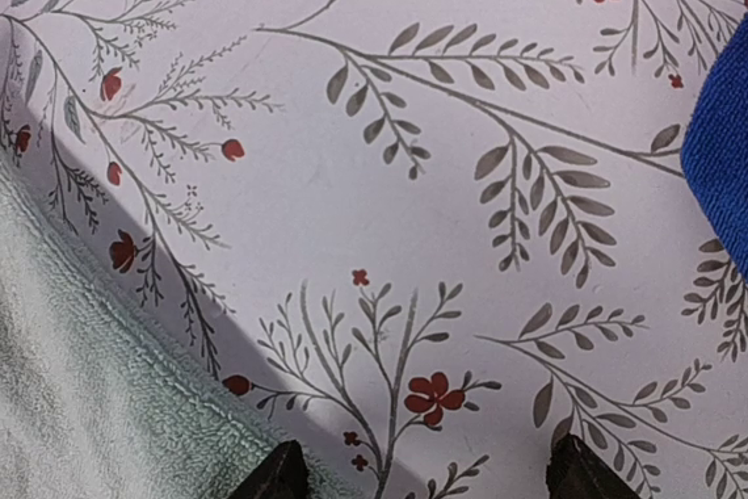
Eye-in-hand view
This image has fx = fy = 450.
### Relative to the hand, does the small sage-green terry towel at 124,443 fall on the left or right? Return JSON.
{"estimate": "left"}

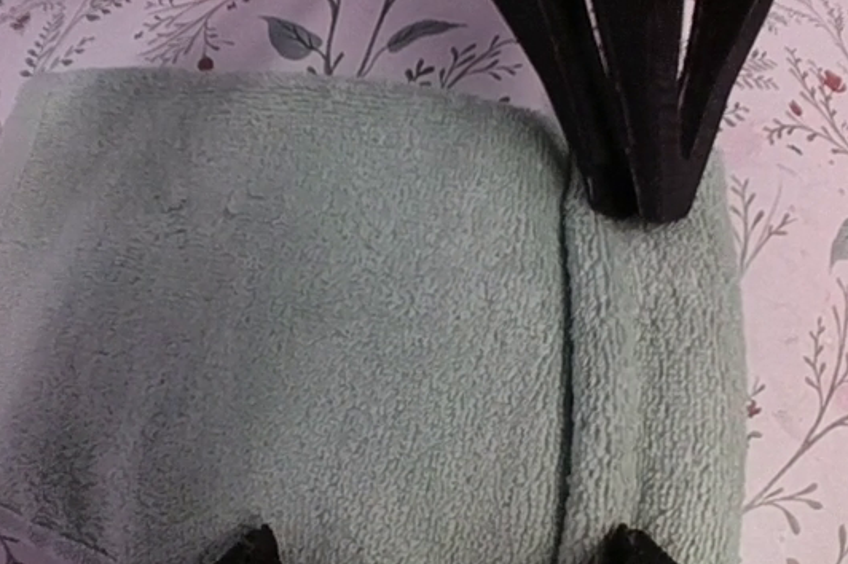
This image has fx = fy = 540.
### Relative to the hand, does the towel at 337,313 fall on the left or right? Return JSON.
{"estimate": "left"}

